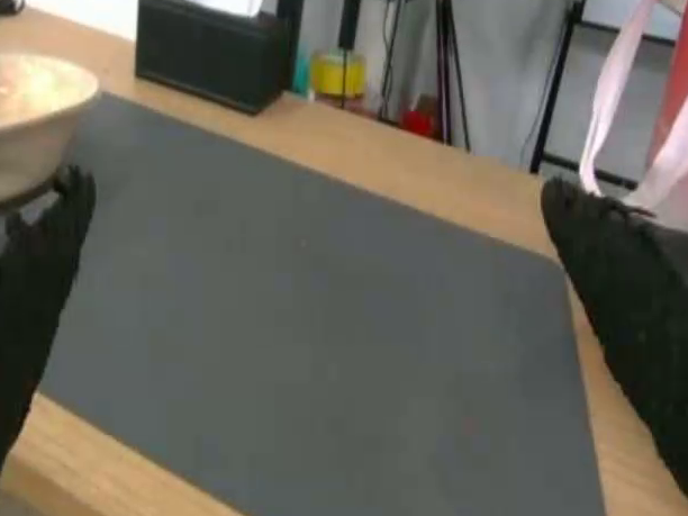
please estimate depth for the shallow beige bowl
Round it. Tell me briefly.
Answer:
About 0.55 meters from the camera.
Checking: how far is the black tissue box from my camera right now? Round it. Tell me briefly.
Answer:
About 0.76 meters.
Please tell me how long the black tissue box is. Round it. Tell me briefly.
Answer:
I'd put the black tissue box at 0.24 meters.
